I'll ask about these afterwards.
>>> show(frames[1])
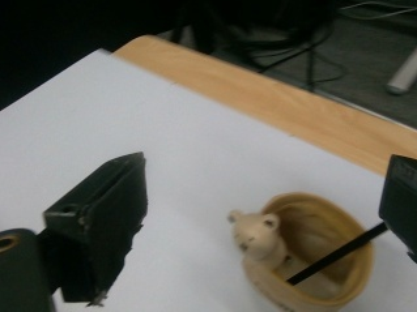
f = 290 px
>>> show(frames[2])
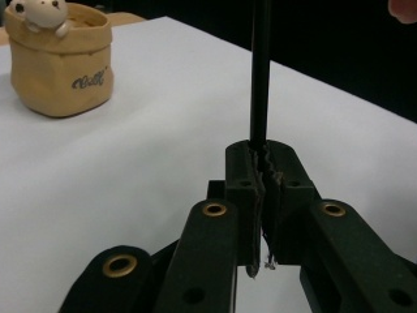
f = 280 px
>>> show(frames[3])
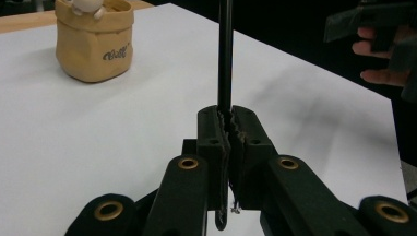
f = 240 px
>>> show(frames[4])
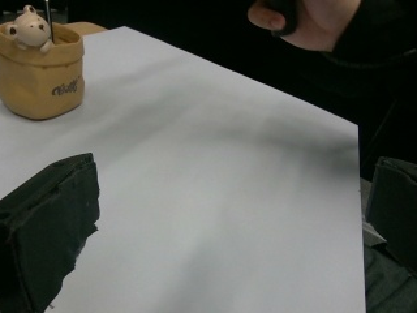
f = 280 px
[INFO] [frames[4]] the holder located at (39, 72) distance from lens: 26.5 centimetres.
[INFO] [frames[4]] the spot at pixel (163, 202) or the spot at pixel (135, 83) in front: The spot at pixel (163, 202).
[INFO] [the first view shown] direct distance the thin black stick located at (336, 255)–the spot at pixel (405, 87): 125.7 centimetres.
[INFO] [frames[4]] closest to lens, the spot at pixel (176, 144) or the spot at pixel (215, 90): The spot at pixel (176, 144).
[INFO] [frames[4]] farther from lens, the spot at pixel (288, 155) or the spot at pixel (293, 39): The spot at pixel (288, 155).
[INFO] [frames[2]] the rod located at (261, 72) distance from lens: 9.9 centimetres.
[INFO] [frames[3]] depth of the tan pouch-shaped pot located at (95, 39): 23.7 centimetres.
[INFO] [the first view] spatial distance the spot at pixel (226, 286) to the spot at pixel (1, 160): 33.5 centimetres.
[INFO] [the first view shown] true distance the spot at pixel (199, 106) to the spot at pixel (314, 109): 15.5 centimetres.
